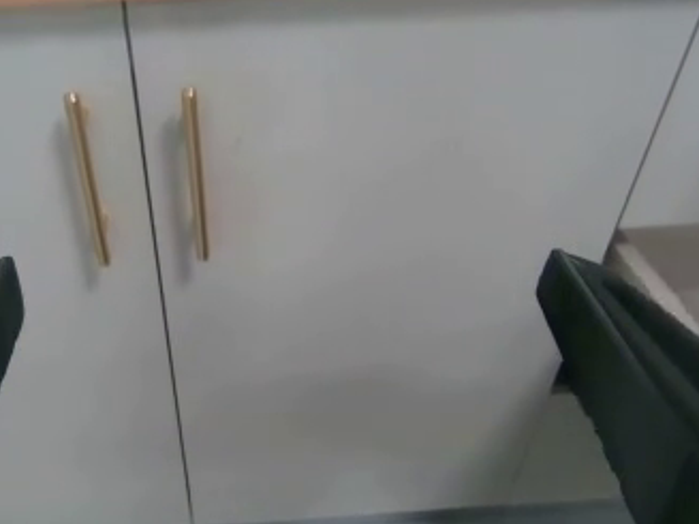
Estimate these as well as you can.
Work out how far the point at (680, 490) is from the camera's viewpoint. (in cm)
approximately 9.2 cm
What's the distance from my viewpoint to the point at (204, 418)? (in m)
approximately 0.705 m
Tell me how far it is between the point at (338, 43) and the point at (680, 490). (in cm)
approximately 43.1 cm
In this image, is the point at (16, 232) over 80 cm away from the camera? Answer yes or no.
no
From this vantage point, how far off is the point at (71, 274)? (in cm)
approximately 55.5 cm
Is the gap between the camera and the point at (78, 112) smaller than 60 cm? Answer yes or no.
yes
